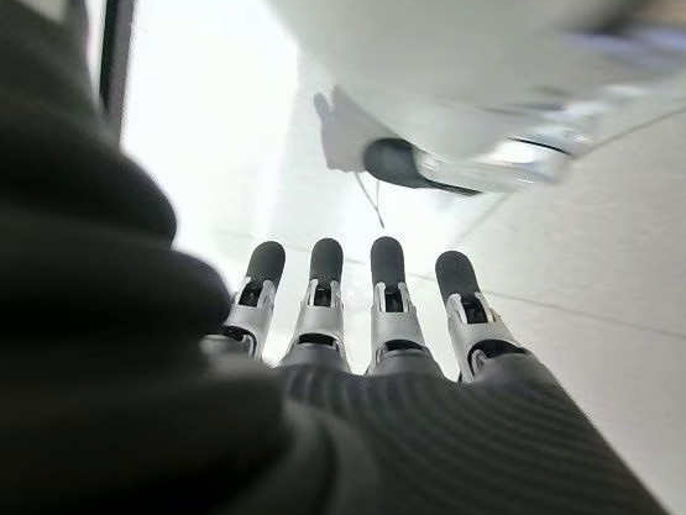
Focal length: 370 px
So is the spot at pixel [664, 434] further from the camera than 38 cm, would you say? Reply YES or NO.
Answer: YES
What's the z-distance of the spot at pixel [412, 205] from the camera? Report lengths in centimeters.
Answer: about 50.7 cm
How much distance lies between the spot at pixel [412, 205] and the spot at pixel [213, 122], point to point? Report lengths in centimeters.
Answer: about 31.5 cm
What's the distance from my viewpoint to the spot at pixel [425, 209]? Report lengths in centimeters.
Answer: about 50.4 cm
